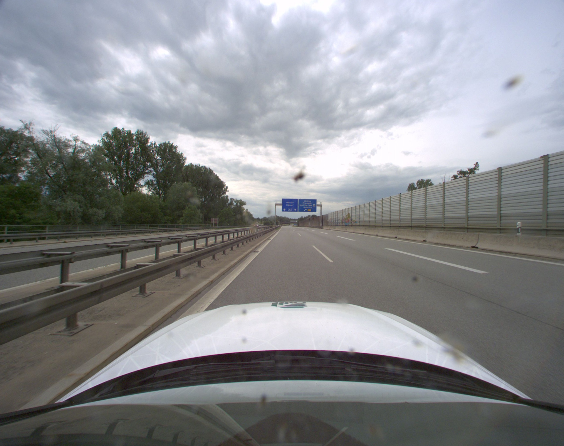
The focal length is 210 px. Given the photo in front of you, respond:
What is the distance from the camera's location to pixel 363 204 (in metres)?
32.0

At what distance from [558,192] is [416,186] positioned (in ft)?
265

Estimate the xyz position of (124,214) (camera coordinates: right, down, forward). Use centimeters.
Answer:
(-3902, -174, 5103)

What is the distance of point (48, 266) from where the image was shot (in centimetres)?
385

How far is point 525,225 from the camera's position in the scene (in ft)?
33.4

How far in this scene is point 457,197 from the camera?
14273 mm

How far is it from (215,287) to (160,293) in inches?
47.0

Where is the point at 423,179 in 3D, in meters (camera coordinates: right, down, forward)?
(49.88, -15.14, 76.53)

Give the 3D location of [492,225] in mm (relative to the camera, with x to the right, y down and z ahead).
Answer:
(11595, 215, 11848)

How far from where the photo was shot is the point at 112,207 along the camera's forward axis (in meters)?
40.5

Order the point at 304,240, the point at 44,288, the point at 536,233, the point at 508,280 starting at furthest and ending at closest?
the point at 304,240
the point at 536,233
the point at 508,280
the point at 44,288

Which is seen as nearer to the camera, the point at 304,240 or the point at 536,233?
the point at 536,233

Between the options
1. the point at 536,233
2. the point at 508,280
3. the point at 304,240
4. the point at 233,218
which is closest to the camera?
the point at 508,280

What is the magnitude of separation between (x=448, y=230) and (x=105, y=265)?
19145mm

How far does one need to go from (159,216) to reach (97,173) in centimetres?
1607

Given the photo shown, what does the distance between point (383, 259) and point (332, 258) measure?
6.89 feet

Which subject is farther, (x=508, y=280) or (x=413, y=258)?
(x=413, y=258)

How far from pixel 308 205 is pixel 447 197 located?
2116 inches

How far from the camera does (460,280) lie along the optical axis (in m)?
5.46

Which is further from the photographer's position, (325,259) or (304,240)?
(304,240)

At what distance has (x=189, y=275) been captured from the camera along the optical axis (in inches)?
230

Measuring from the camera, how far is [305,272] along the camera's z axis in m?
6.51

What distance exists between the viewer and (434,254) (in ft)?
33.0
